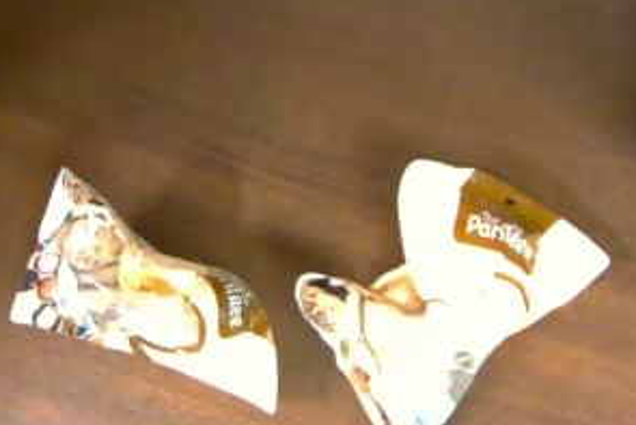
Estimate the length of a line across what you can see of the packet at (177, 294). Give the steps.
Physical span ~ 18.0 cm
Opposite edges: (38, 244), (271, 328)
Span in the image = sqrt((271 - 38)**2 + (328 - 244)**2) = 248 px
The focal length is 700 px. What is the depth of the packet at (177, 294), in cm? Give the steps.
Distance = focal length * physical span / span in the image = 700 * 18.0 / 248 = 50.8 cm
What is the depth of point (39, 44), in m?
0.675
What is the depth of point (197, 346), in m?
0.483
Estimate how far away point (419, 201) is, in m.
0.488
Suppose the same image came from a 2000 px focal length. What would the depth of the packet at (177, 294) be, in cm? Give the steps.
Distance = focal length * physical span / span in the image = 2000 * 18.0 / 248 = 145.2 cm
